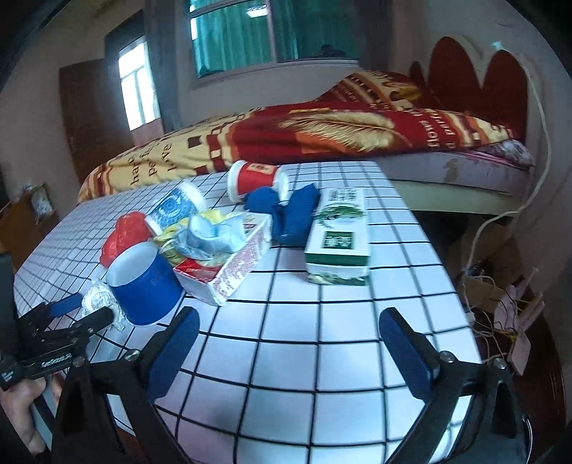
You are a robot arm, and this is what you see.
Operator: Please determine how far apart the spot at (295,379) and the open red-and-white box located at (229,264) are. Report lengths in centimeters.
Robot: 11.1 centimeters
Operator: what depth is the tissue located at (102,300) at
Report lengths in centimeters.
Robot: 16.5 centimeters
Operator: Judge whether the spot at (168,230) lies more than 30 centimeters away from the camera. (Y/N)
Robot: N
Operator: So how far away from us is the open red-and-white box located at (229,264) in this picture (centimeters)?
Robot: 19.0 centimeters
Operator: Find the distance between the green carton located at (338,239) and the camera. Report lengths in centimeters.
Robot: 18.7 centimeters
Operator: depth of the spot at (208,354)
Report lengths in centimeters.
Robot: 15.3 centimeters
